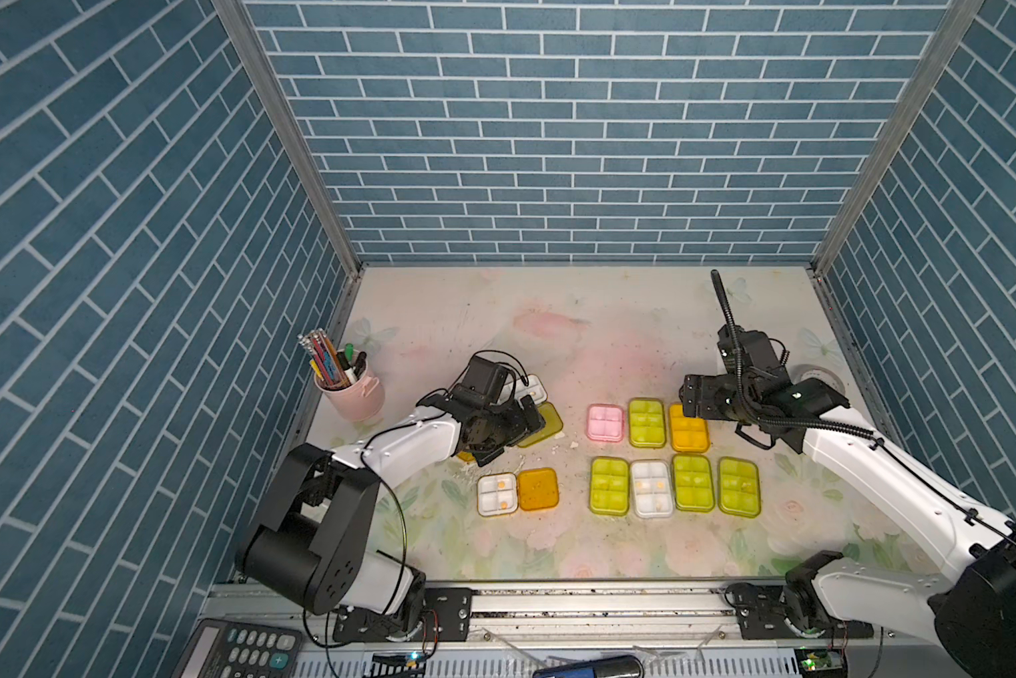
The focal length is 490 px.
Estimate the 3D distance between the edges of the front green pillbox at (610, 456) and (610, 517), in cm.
10.4
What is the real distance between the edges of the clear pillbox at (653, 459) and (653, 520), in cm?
10.5
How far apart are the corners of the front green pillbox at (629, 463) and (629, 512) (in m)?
0.085
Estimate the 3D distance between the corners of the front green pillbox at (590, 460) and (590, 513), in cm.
9.1
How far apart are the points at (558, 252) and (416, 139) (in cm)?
42.5
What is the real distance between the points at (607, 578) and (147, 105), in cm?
95.2
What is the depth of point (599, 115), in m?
0.967
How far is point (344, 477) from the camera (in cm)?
47.9
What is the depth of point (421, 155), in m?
1.033
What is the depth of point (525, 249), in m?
1.246
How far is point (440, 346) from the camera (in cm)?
108.9
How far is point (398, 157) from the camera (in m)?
1.036
